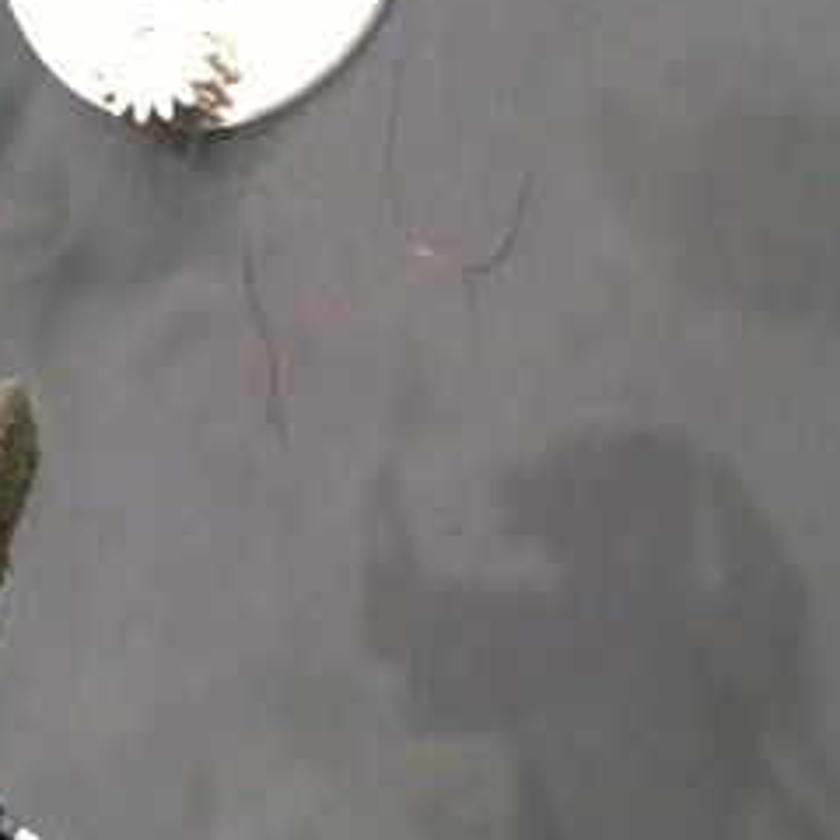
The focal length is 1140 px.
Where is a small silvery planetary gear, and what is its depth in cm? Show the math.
Location: (166, 85)
Edges: (104, 70), (232, 84)
Span in the image = √((232 - 104)² + (84 - 70)²) = 129 px
Actual span ≈ 4.1 cm
Distance from the camera = focal length · actual span / span in the image = 1140 · 4.1 / 129 = 36.2 cm
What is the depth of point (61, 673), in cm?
38.7
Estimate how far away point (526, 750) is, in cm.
35.4
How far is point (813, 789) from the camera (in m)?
0.34
